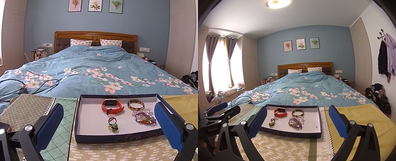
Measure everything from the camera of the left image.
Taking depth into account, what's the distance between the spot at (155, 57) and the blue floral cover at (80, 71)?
221 cm

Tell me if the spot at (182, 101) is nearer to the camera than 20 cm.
No

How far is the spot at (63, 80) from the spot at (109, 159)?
60 cm

